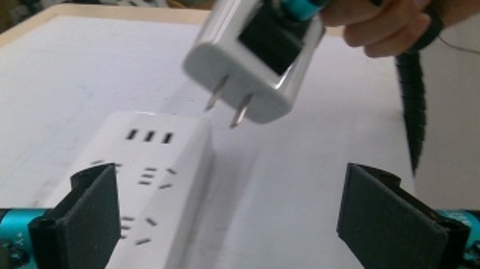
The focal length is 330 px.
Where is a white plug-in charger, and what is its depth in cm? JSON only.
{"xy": [247, 59], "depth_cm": 12.6}
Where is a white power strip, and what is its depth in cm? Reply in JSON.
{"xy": [156, 145], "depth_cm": 23.8}
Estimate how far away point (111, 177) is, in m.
0.10
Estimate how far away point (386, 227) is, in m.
0.09
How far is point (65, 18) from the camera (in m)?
0.53
